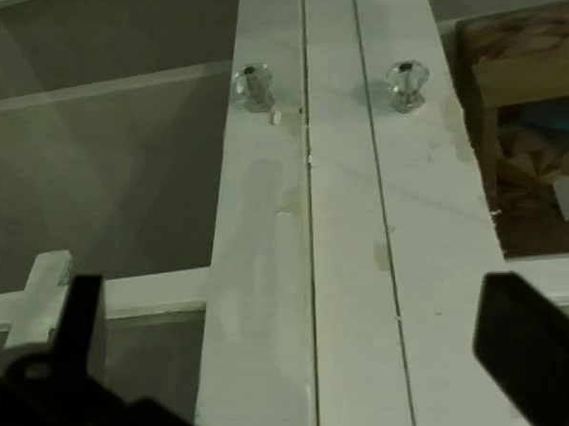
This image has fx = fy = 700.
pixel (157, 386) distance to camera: 396mm
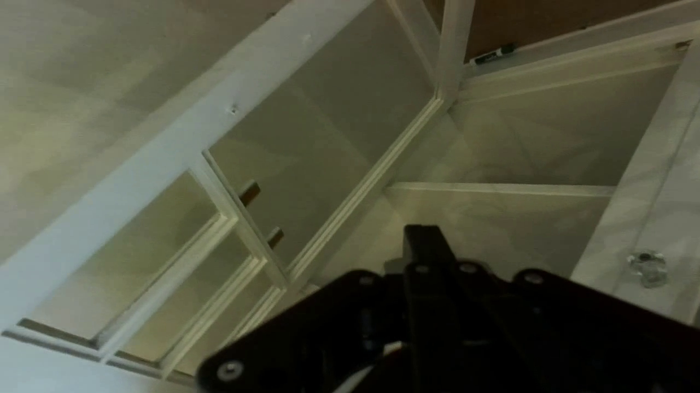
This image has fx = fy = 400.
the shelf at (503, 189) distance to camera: 626mm
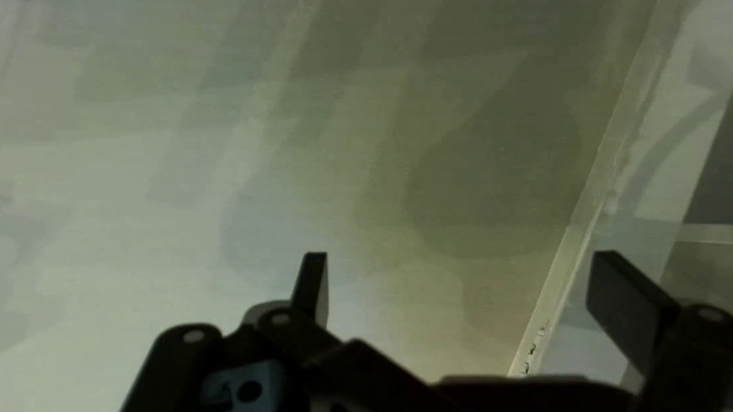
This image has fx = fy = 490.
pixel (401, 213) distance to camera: 628mm
